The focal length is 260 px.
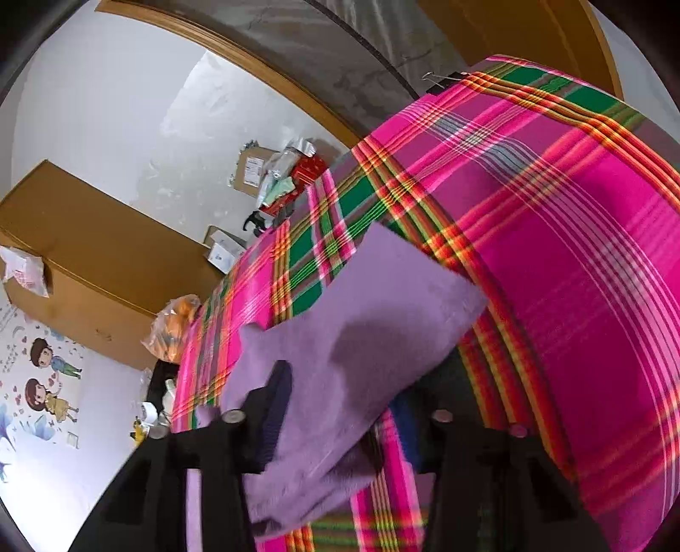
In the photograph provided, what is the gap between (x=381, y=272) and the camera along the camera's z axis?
5.95 inches

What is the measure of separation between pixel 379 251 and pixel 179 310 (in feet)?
2.90

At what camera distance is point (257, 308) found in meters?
0.28

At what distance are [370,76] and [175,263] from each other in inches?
55.04

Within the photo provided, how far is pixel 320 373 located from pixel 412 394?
2.71 inches

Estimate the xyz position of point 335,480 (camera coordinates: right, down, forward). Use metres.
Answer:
(-0.001, 0.092, 0.109)

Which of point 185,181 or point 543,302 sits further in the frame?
point 185,181

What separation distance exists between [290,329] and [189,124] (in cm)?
119.0

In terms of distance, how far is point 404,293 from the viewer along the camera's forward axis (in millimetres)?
134

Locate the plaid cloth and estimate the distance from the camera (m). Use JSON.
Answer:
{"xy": [552, 254], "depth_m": 0.087}

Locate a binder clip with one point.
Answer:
(442, 83)

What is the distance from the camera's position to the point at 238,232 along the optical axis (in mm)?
1353

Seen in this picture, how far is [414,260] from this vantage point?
0.14 metres

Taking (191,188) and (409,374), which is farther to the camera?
(191,188)

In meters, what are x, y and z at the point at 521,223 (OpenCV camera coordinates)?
(0.092, -0.037, 0.103)

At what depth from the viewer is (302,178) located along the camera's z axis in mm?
889

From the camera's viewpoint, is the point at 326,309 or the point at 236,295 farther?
the point at 236,295

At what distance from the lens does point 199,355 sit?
40.2 centimetres

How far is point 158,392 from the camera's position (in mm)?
802
